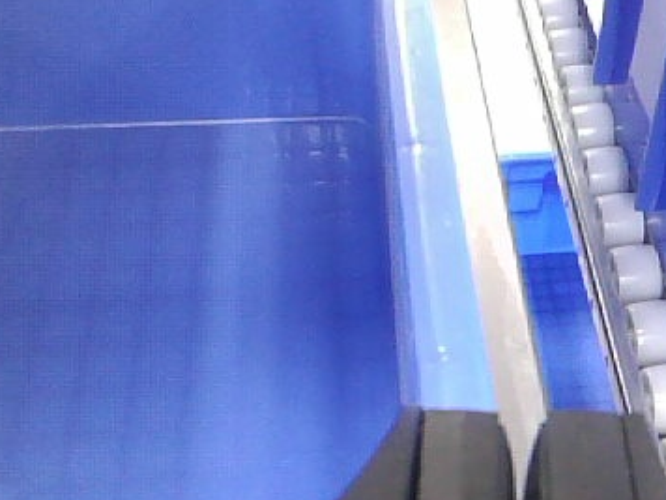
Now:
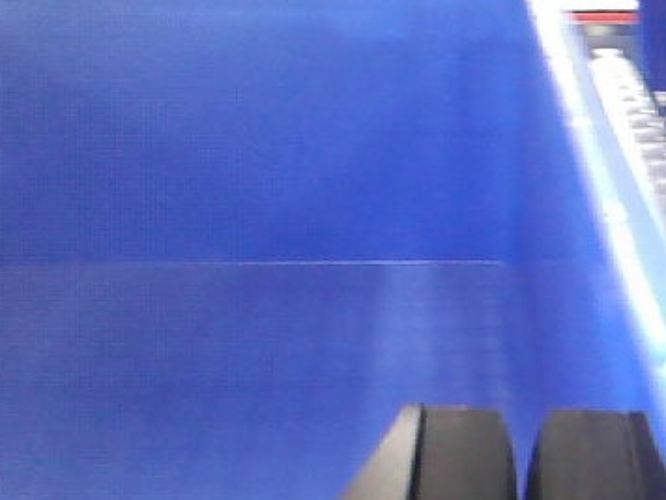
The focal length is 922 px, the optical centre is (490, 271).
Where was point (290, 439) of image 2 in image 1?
[128, 376]
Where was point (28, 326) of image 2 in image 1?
out of view
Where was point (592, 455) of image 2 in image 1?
on the gripper
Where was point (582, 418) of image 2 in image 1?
on the gripper
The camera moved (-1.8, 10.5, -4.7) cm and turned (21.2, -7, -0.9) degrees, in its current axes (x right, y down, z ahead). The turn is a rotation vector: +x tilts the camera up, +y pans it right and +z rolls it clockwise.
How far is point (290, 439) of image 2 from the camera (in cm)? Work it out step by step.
Same point in image 1: (128, 376)
Lens distortion: small
Corrected for the turn = (128, 376) rotated by (-21.2, 7, 0.9) degrees = (215, 737)
Parallax in y = 737 - 439 = 298 px
Pixels from centre = 737 - 271 = 466 px
Depth = (focal length · move down - pixels from centre · move ahead) / parallax = (922 · 10.5 - 466 · (-4.7)) / 298 = (9681 - (-2190.2)) / 298 = 11871.2 / 298 = 39.8 cm
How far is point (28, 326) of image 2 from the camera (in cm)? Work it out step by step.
Same point in image 1: out of view, so can't triangulate
Estimated depth ≈ 47.4 cm
